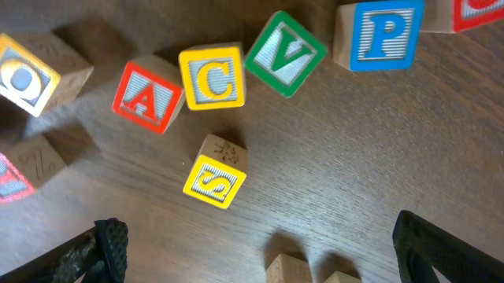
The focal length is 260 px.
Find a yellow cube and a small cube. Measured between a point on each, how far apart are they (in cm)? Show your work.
Yellow cube: at (210, 63), depth ~ 12.5 cm
Small cube: at (46, 71), depth ~ 12.7 cm
Offset in the image plane ~ 8.4 cm
Depth offset = 12.7 - 12.5 = 0.2 cm
Straight-line distance = sqrt(offset in the image plane**2 + depth offset**2) = sqrt(8.4**2 + 0.2**2) = 8.4 cm
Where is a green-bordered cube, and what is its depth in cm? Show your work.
Location: (287, 52)
Opposite edges: (262, 79), (304, 28)
Apparent size = sqrt((304 - 262)**2 + (79 - 28)**2) = 66 px
Actual size ~ 3.0 cm
Distance from the camera = focal length * actual size / apparent size = 260 * 3.0 / 66 = 11.8 cm
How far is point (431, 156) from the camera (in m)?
0.180
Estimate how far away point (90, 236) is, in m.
0.076
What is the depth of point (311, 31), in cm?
14.6
